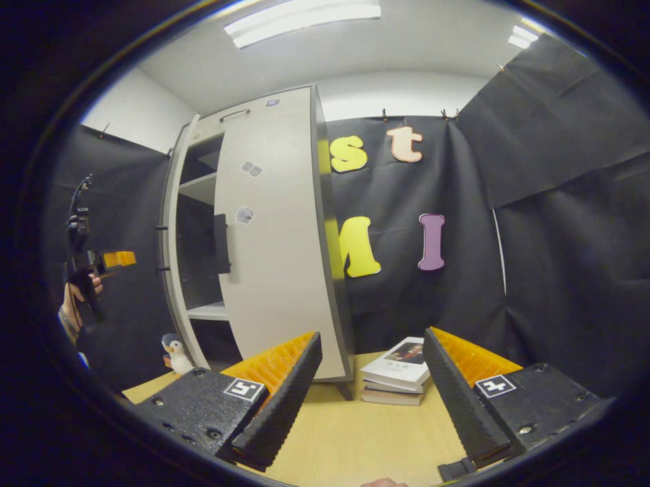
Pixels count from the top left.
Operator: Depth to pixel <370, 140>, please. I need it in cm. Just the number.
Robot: 100.9
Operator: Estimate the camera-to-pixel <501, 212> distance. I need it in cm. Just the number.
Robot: 73.5
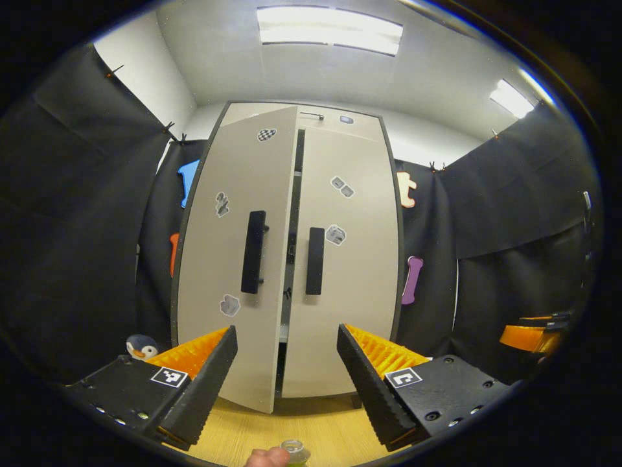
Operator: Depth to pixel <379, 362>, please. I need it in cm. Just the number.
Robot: 8.8
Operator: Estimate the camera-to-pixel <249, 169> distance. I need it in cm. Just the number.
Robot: 41.1
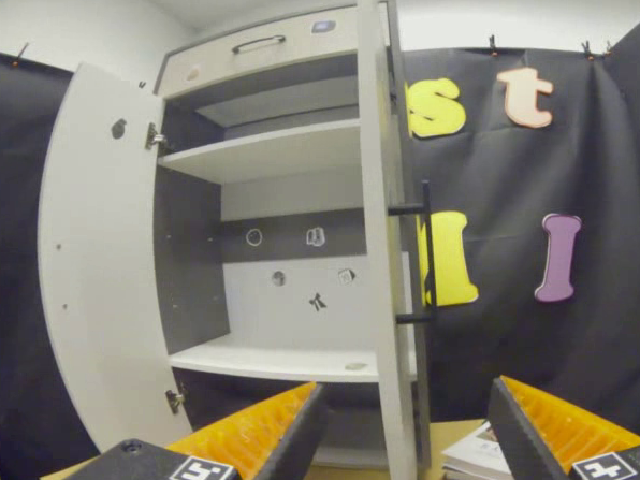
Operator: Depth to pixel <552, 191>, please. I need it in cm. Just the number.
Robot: 80.5
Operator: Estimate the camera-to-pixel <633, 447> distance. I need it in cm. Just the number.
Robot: 4.8
